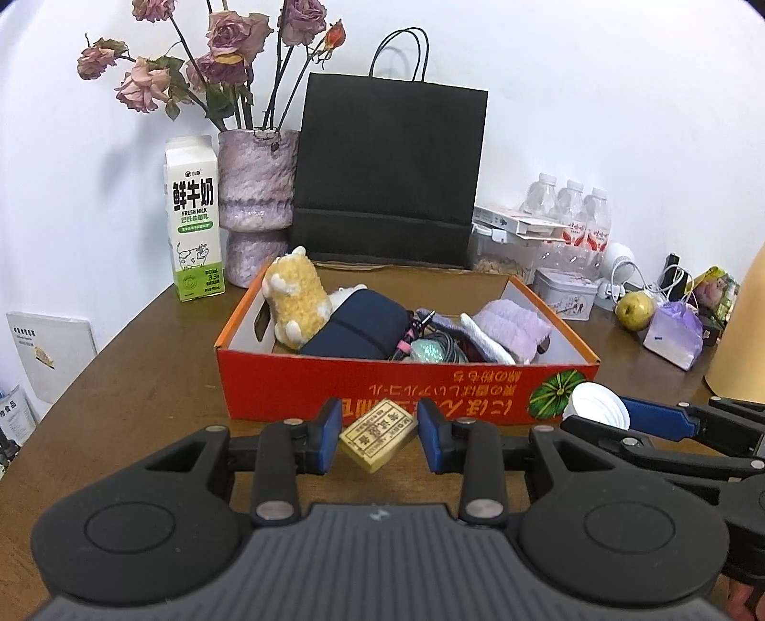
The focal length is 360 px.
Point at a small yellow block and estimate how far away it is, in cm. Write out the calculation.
Location: (377, 435)
Opposite edges: (363, 415), (396, 454)
Span in the image = sqrt((396 - 363)**2 + (454 - 415)**2) = 51 px
True span ~ 2.0 cm
Distance from the camera = focal length * true span / span in the image = 360 * 2.0 / 51 = 14.1 cm
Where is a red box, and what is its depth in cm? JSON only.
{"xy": [363, 382], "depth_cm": 26.0}
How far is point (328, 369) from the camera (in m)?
0.252
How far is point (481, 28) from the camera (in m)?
0.442
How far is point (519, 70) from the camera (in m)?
0.477
